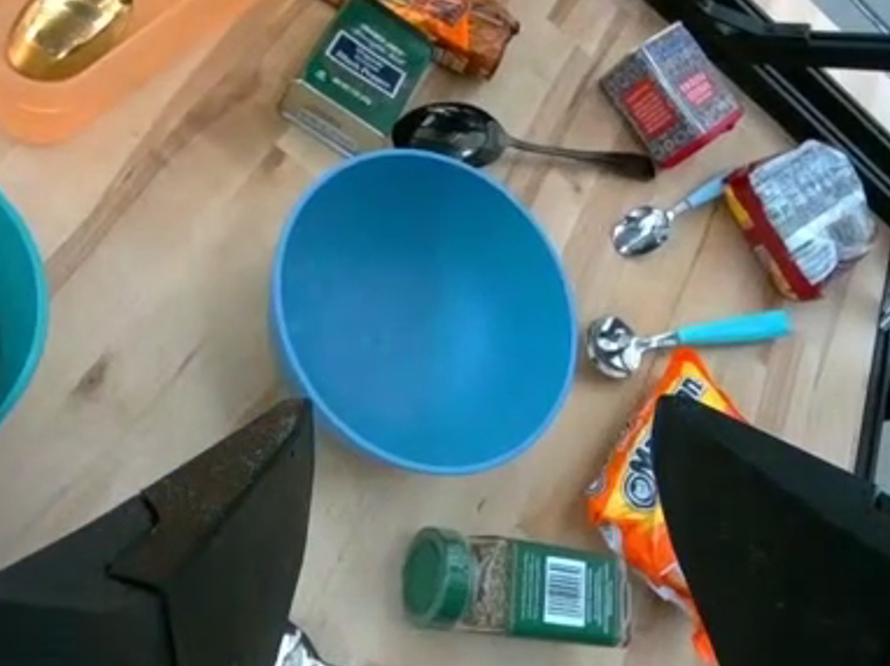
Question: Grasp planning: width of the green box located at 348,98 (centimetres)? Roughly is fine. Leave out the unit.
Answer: 6

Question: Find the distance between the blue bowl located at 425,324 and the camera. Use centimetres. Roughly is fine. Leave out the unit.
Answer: 40

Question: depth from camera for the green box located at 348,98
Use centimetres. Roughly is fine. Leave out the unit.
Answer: 40

